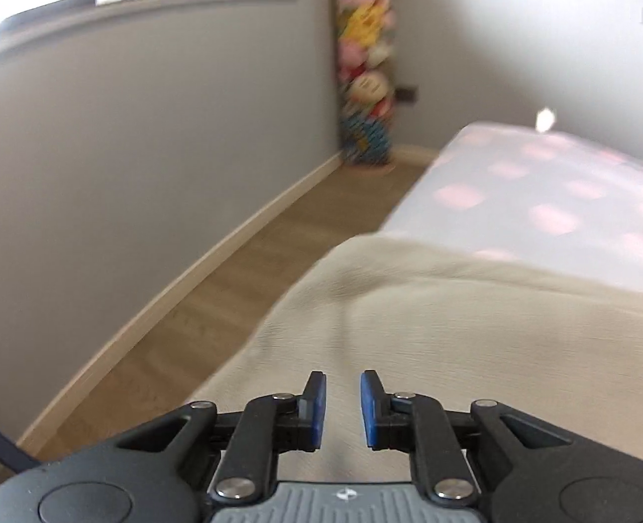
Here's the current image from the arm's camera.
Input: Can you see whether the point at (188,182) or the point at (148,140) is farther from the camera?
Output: point at (188,182)
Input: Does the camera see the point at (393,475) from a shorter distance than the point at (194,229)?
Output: yes
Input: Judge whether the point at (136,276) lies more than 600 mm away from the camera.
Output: yes
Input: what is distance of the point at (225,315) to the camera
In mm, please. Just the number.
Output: 1069
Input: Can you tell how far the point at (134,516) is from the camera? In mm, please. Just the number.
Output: 45
